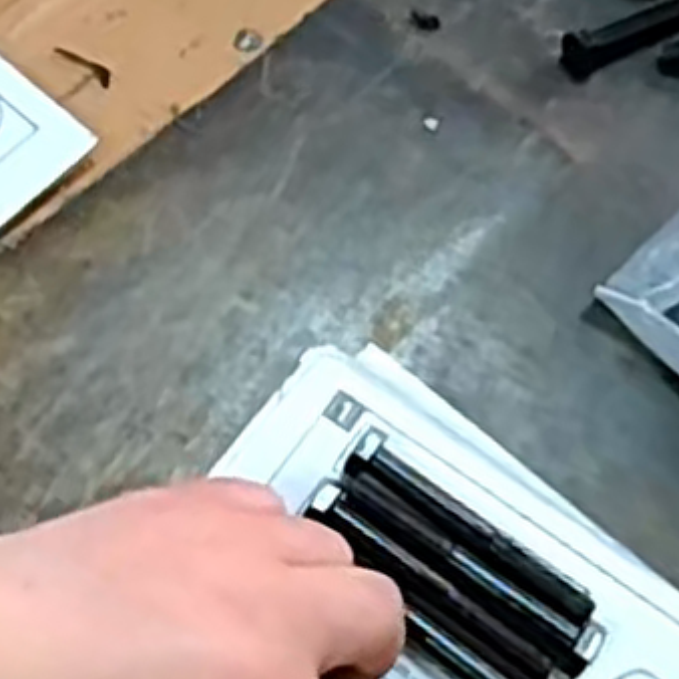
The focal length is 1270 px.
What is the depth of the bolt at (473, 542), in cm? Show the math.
Endpoints: (353, 452), (592, 614)
Physical size ≈ 8.4 cm
Size in pixels = √((592 - 353)² + (614 - 452)²) = 289 px
Distance from the camera = focal length × physical size / size in pixels = 1270 × 8.4 / 289 = 36.9 cm
